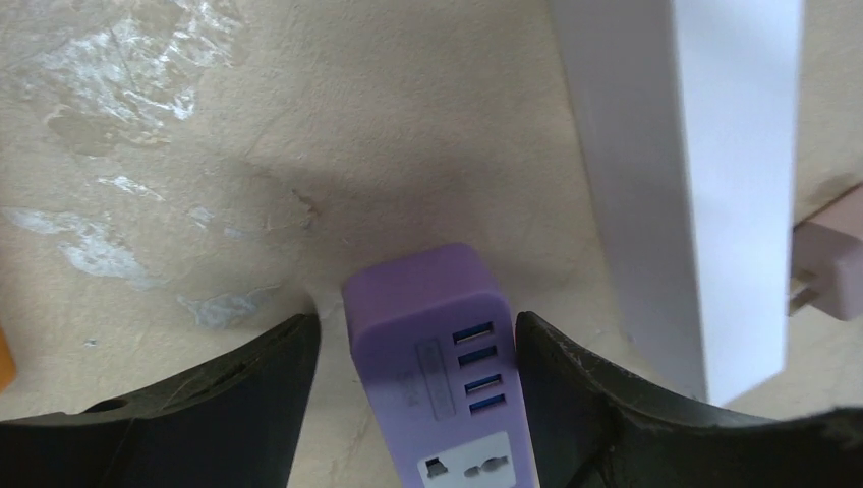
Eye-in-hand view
(1) If the purple power strip and the plug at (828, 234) were packed in a box in reverse order from how the photo shows them, which side would the plug be on, left or right? Answer in JSON.
Solution: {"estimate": "left"}
(2) Suppose the frame gets spun around a half turn. Would the plug then be to the right or left of the purple power strip? Answer in JSON.
Solution: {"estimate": "left"}
